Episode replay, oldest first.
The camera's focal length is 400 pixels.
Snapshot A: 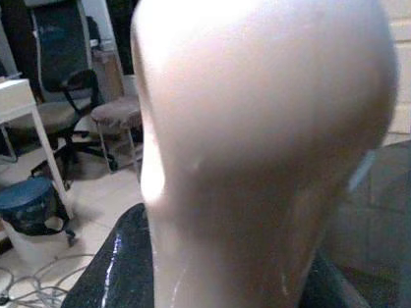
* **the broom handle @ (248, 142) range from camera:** 47 millimetres
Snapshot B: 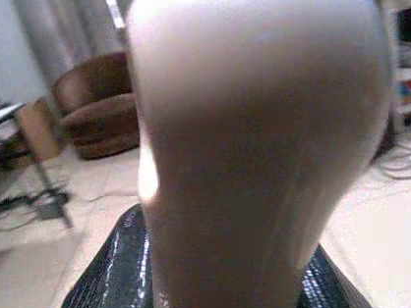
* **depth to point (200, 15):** 49 millimetres
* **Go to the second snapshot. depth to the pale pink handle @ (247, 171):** 50 millimetres
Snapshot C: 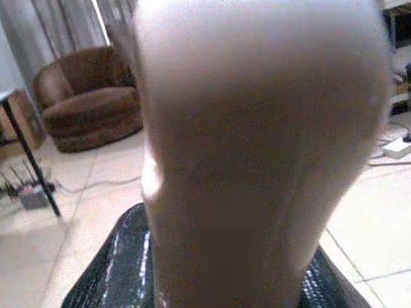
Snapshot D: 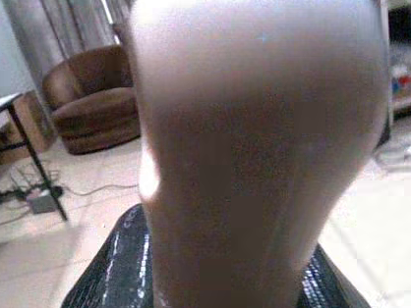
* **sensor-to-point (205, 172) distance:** 50 millimetres
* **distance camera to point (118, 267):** 60 millimetres
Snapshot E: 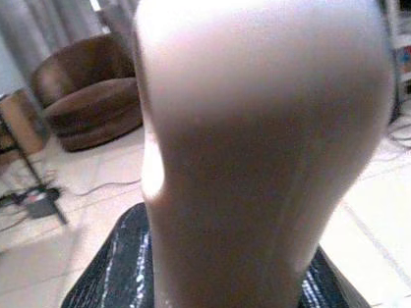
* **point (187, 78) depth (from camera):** 48 millimetres
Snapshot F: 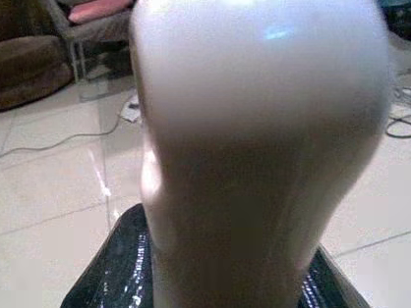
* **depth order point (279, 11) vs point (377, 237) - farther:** point (377, 237)
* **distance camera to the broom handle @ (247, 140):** 50 millimetres
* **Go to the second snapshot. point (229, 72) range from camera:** 47 millimetres
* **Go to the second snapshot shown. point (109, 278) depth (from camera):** 58 millimetres
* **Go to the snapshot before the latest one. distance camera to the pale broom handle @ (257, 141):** 48 millimetres
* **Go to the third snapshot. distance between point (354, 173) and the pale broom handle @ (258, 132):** 22 millimetres
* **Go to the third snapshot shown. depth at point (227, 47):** 57 millimetres
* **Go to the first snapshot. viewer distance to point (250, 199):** 51 millimetres
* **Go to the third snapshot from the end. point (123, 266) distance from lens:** 60 millimetres
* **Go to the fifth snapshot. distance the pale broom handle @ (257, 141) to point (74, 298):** 44 millimetres
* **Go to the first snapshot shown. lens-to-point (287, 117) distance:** 47 millimetres
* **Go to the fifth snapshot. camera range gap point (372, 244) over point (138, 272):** 1033 millimetres
